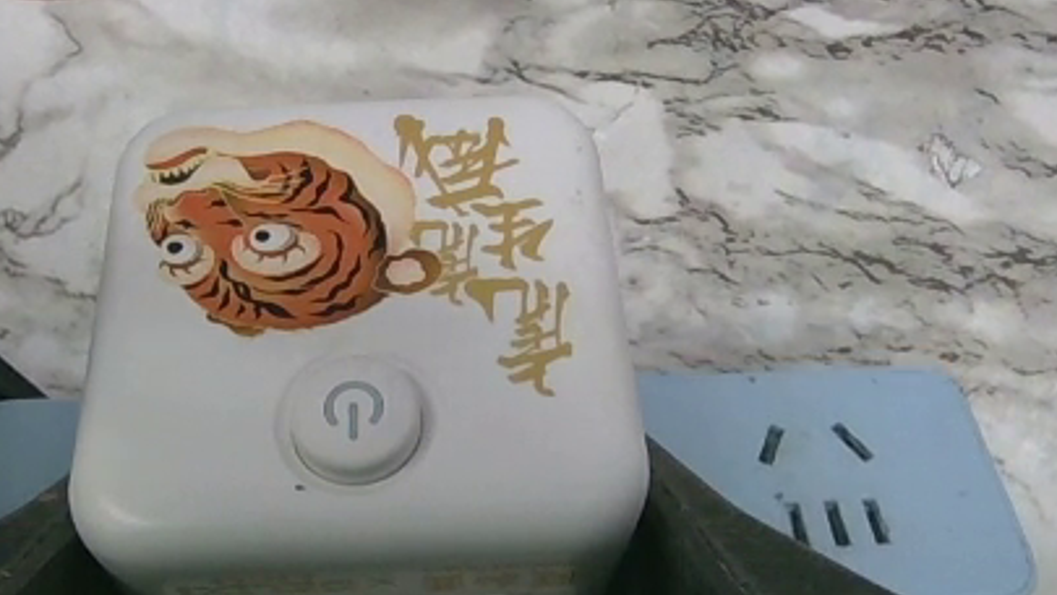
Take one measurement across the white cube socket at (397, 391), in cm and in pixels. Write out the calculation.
Real size ≈ 5.4 cm
Edges: (85, 408), (632, 379)
Size in pixels = sqrt((632 - 85)^2 + (408 - 379)^2) = 548 px
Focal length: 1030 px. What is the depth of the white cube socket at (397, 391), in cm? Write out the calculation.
Distance = focal length * real size / size in pixels = 1030 * 5.4 / 548 = 10.1 cm
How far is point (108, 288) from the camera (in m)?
0.106
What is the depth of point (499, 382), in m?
0.100
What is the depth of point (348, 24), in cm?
24.4
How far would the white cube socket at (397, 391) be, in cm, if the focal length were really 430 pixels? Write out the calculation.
Distance = focal length * real size / size in pixels = 430 * 5.4 / 548 = 4.2 cm
